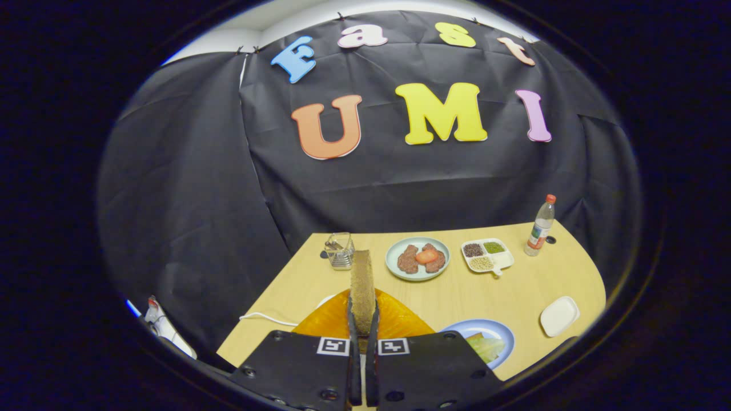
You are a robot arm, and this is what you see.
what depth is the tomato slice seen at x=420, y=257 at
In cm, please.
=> 52.5 cm
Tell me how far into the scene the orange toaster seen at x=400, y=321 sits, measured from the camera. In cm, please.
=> 8.7 cm
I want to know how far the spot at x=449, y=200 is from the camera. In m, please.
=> 0.733 m
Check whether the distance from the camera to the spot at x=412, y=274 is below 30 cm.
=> no
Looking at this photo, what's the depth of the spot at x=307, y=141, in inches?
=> 28.5 in
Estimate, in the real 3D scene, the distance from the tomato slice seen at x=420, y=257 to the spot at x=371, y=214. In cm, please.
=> 35.6 cm
